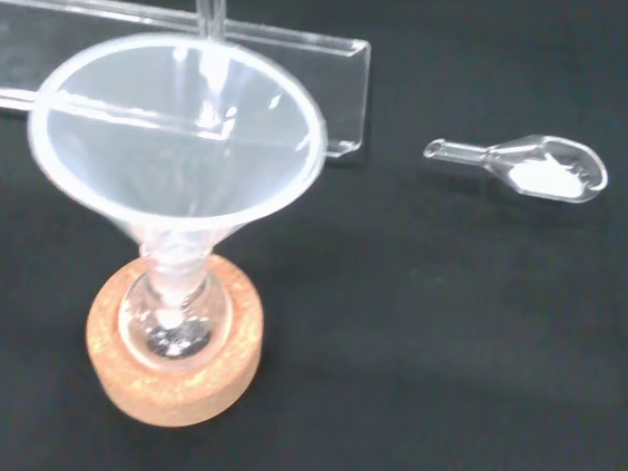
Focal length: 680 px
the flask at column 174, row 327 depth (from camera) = 301 millimetres
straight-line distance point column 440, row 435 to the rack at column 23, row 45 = 352 millimetres
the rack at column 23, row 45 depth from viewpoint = 444 millimetres
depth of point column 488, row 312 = 366 millimetres
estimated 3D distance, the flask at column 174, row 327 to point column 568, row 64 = 344 millimetres
